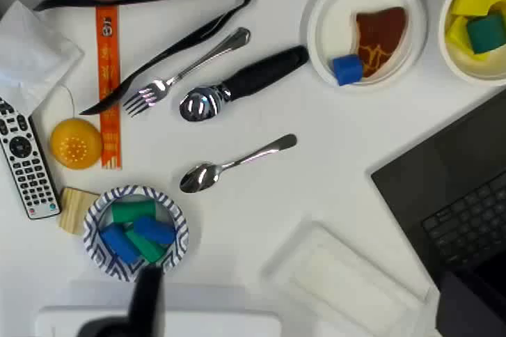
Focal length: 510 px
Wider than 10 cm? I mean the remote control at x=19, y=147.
no
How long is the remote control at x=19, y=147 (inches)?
6.7 in
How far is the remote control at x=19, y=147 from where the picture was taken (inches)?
27.3 in
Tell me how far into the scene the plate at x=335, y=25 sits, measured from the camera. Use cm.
65.9 cm
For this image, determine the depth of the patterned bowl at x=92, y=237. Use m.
0.756 m
